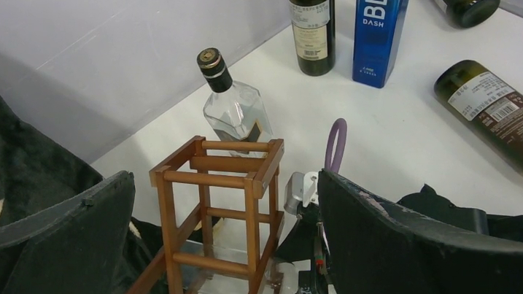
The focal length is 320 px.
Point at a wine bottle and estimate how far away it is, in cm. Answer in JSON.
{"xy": [233, 110], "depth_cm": 40.5}
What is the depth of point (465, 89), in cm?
46.8
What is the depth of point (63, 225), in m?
0.09
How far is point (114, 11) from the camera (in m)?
0.53
